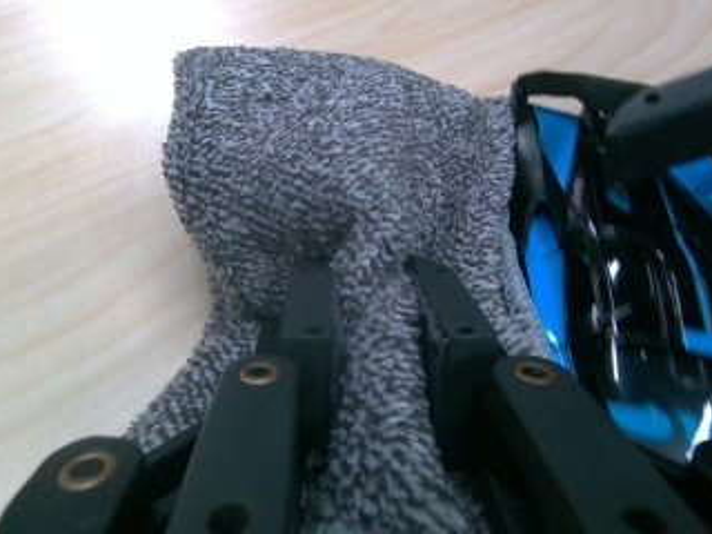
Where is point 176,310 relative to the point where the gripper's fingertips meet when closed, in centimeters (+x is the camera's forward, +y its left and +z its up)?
(0.9, 4.8, -0.4)

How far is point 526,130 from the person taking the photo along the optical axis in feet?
0.452

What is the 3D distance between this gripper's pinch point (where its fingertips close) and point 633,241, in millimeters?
64

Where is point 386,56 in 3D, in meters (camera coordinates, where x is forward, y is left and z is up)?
(0.197, -0.012, 0.085)

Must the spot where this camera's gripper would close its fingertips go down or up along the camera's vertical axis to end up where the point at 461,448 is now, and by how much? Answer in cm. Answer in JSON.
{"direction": "down", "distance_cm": 2.0}

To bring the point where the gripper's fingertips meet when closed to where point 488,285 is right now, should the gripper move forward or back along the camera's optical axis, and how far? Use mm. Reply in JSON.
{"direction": "back", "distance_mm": 19}

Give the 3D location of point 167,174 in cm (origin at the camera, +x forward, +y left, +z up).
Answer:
(9.4, 3.8, 1.9)

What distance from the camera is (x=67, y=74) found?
16.1 cm

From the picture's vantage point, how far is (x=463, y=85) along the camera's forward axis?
195 mm

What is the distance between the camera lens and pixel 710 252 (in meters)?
0.117

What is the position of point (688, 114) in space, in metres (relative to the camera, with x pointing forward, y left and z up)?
(0.112, -0.073, 0.034)

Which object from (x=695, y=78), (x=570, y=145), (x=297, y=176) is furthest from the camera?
(x=570, y=145)

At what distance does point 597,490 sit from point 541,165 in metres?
0.099

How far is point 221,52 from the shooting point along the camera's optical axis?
0.109 meters

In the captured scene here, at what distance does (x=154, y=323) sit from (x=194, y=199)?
44mm

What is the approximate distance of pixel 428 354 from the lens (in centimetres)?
7.6

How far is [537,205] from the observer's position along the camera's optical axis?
0.125 m

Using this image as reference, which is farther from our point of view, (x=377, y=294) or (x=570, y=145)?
(x=570, y=145)

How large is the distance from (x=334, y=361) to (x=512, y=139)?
8.7 cm

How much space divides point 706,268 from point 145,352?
13.2cm

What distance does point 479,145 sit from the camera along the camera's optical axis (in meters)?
0.120

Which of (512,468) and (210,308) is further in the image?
(210,308)

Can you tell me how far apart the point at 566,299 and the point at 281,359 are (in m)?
0.074

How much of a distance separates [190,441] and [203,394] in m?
0.018

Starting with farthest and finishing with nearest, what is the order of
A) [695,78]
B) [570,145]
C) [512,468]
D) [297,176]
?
[570,145], [695,78], [297,176], [512,468]

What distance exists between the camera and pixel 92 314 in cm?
11.8

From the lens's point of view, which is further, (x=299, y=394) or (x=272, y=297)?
(x=272, y=297)
